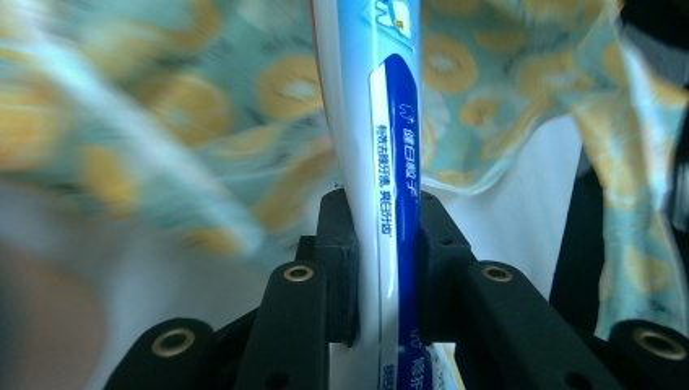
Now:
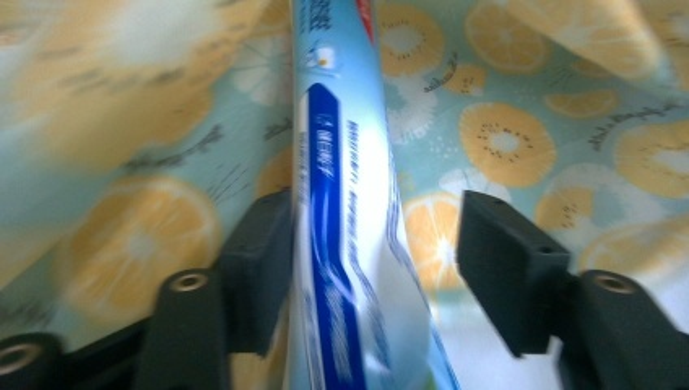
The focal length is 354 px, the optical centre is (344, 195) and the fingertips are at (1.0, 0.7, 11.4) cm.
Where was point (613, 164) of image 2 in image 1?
[515, 85]
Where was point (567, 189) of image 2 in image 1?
[482, 98]
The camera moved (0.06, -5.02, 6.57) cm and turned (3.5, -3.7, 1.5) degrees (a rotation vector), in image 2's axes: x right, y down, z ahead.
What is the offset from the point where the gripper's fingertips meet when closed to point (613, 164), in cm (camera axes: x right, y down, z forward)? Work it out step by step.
Match in image 1: (515, 85)
Lens distortion: small
Corrected for the turn = (515, 85) rotated by (-3.5, 3.7, -1.5) degrees = (538, 100)
Disparity in x = 538 − 613 = -75 px
Pixels from centre = 538 − 344 = 194 px
Depth = (focal length × move right − pixels from centre × move ahead) / disparity = (354 × 0.06 − 194 × 6.57) / (-75) = (21.24 − 1274.58) / (-75) = -1253.34 / (-75) = 16.7 cm
Right of the camera = (x − centre x) × depth / focal length = (613 − 344) × 16.7 / 354 = 12.7 cm
Down from the camera = (y − centre y) × depth / focal length = (164 − 195) × 16.7 / 354 = -1.5 cm
From the fingertips = (right, down, depth) − fingertips = (12.7, -1.5, 16.7) − (1.0, 0.7, 11.4) = (11.7, -2.2, 5.3) cm
Between the fingers? no
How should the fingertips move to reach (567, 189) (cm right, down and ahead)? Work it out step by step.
Match in image 1: (482, 98)
Lens distortion: small
Corrected for the turn = (482, 98) rotated by (-3.5, 3.7, -1.5) degrees = (504, 115)
Disparity in y = 115 − 189 = -74 px
Pixels from centre = 115 − 195 = -80 px
Depth = (focal length × move down − pixels from centre × move ahead) / disparity = (354 × (-5.02) − (-80) × 6.57) / (-74) = (-1777.08 − (-525.6)) / (-74) = -1251.48 / (-74) = 16.9 cm
Right of the camera ≈ 10.8 cm
Down from the camera ≈ -0.3 cm
From the fingertips = (right, down, depth) − fingertips = (10.8, -0.3, 16.9) − (1.0, 0.7, 11.4) = (9.8, -1.0, 5.5) cm
Between the fingers? no
